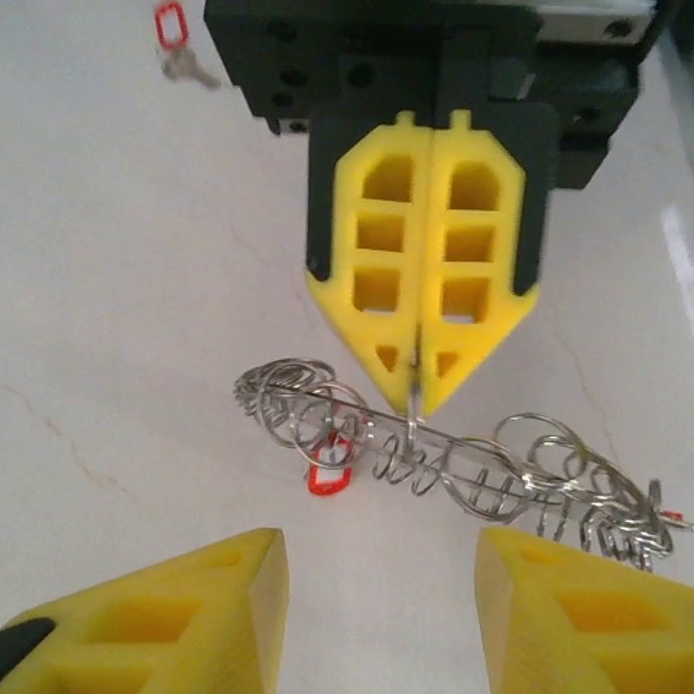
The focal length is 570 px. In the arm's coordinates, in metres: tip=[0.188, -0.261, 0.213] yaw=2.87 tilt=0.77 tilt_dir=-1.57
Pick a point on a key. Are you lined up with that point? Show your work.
Key: pixel (180, 64)
Where the gripper would land if it went straight down: (484, 528)
Gap right in the picture ~ -0.193 m
Gap up in the picture ~ 0.318 m
Picture right, in the arm's axes = (cos(yaw), sin(yaw)) = (cos(2.87), sin(2.87)) = (-0.963, 0.268)
Picture up, in the arm's axes = (-sin(yaw), cos(yaw)) = (-0.268, -0.963)
Move = gap right * picture right + gap up * picture up = -0.193 * (-0.963, 0.268) + 0.318 * (-0.268, -0.963) = (0.101, -0.358) m
New position = tip + move = (0.188, -0.261) + (0.101, -0.358) = (0.289, -0.619) m
Distance to move = sqrt(0.101**2 + (-0.358)**2) = 0.372 m
Lined up (within 0.02 m)? 0.372 >= 0.02, so no
